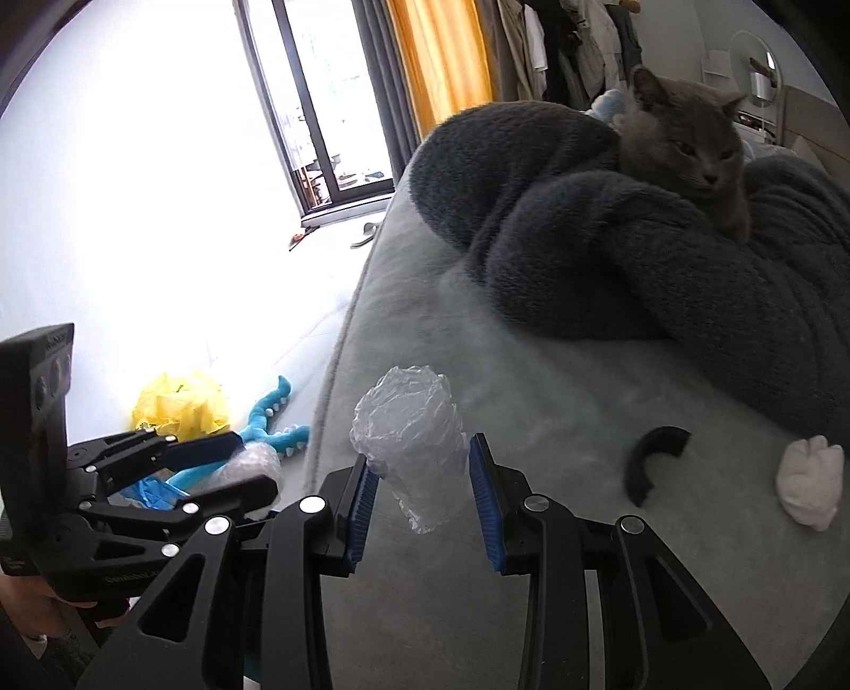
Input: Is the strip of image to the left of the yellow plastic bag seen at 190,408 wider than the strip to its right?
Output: no
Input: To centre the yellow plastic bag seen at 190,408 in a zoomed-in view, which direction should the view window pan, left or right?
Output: left
